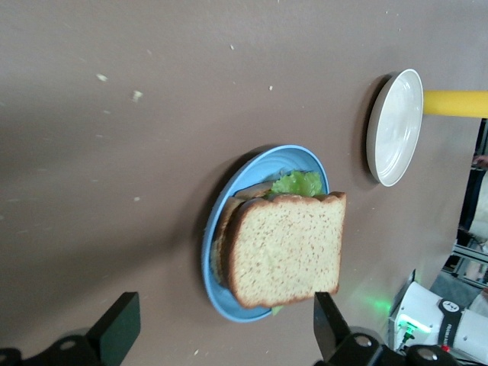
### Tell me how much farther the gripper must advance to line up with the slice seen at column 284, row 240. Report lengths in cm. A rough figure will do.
13

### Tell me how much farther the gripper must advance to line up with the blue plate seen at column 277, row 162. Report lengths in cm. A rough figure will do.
17

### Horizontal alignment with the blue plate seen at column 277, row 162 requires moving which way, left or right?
right

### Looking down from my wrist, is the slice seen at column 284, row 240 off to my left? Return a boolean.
false

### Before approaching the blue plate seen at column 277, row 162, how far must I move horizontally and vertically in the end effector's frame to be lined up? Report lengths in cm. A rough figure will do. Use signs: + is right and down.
[4, -7]

